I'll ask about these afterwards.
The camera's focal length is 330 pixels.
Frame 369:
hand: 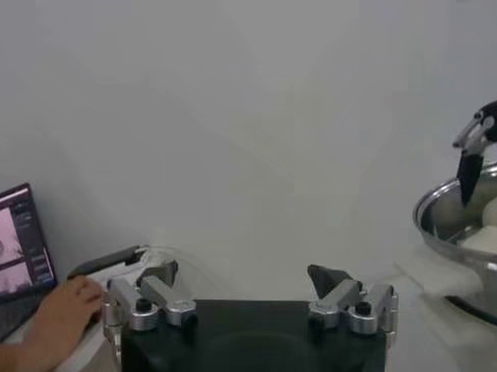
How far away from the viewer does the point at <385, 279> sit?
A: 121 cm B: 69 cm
B
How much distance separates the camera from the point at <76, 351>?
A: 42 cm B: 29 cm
A
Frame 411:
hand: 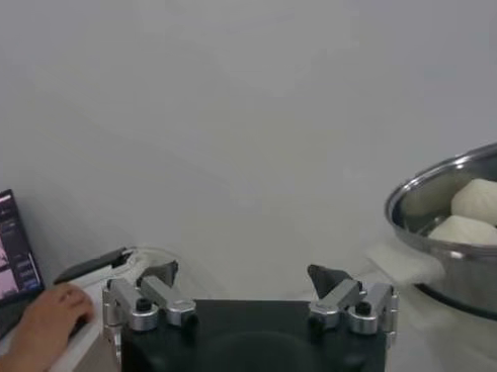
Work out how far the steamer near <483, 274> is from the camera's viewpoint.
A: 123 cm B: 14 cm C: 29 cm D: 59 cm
C
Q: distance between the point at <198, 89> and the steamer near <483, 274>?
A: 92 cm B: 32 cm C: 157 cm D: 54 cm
D
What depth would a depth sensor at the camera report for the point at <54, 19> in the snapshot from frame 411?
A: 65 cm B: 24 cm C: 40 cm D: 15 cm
A
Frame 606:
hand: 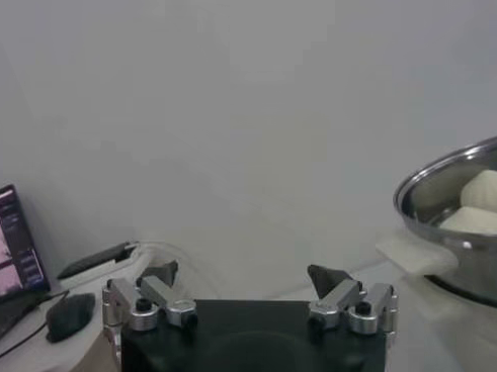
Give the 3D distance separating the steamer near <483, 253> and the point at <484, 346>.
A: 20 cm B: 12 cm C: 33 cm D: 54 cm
B
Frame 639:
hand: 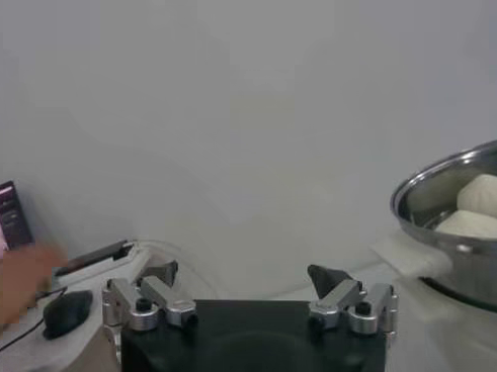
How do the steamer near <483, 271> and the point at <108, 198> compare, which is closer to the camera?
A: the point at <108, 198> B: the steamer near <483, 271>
B
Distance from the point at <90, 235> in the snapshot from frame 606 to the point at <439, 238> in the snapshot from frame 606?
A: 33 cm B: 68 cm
B
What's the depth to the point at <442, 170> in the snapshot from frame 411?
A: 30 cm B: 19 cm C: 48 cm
C
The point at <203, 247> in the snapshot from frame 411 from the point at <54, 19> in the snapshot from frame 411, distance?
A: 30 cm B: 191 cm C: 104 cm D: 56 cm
D
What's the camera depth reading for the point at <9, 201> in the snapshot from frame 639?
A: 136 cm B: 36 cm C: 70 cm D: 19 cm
C
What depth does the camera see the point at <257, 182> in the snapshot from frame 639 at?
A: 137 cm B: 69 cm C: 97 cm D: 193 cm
B
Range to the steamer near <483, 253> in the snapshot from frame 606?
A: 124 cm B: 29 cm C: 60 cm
B
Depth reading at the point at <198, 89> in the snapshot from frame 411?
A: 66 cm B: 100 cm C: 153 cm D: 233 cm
A
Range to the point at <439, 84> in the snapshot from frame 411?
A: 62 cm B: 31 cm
A
